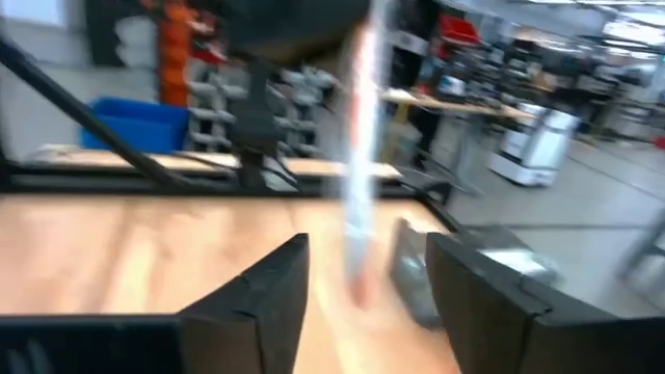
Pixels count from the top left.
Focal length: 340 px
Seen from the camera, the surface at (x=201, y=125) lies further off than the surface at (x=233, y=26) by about 194 centimetres.
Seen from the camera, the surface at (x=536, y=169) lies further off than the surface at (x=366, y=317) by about 304 centimetres.
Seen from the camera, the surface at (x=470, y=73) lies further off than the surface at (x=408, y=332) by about 263 centimetres.
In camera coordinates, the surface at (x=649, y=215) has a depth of 338 centimetres.
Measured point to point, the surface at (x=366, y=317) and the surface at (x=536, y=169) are 368 centimetres apart.
